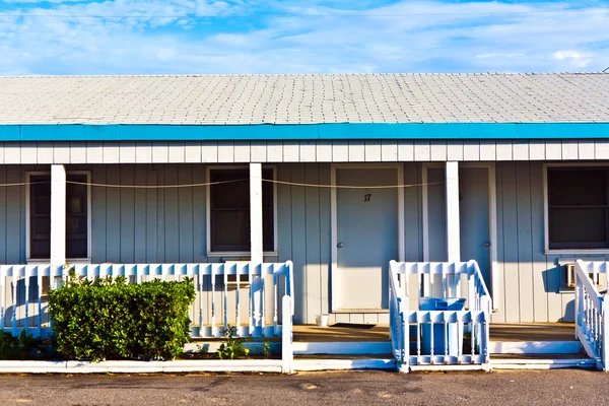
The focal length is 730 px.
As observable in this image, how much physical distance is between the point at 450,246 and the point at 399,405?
2.90 metres

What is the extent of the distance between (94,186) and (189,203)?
4.47 feet

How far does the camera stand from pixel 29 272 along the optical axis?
8609 millimetres

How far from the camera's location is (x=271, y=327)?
8.44 m

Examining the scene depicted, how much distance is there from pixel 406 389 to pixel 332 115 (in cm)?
381

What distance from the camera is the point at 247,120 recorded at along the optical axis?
9094 mm

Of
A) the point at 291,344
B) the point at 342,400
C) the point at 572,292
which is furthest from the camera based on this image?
the point at 572,292

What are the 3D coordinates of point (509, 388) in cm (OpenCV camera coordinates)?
(198, 179, 703)

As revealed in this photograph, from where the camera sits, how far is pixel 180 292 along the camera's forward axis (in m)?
7.95

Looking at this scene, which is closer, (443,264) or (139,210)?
(443,264)

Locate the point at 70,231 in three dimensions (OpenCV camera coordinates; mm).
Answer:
(-3350, 414, 10414)

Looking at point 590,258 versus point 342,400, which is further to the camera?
point 590,258

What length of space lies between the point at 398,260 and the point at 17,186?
5536 mm

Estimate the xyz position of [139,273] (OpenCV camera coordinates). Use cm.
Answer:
(-198, 84, 871)

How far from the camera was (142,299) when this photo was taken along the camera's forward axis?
7758 mm

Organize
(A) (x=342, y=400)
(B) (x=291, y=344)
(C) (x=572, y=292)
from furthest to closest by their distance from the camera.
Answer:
(C) (x=572, y=292) → (B) (x=291, y=344) → (A) (x=342, y=400)

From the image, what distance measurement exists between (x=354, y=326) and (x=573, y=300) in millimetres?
3164

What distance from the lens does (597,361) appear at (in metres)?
7.76

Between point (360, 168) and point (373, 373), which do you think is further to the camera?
point (360, 168)

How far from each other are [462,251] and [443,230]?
0.41 m

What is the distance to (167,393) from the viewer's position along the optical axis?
6.95 metres

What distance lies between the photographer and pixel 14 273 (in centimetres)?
858

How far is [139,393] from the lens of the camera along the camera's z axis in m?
6.99
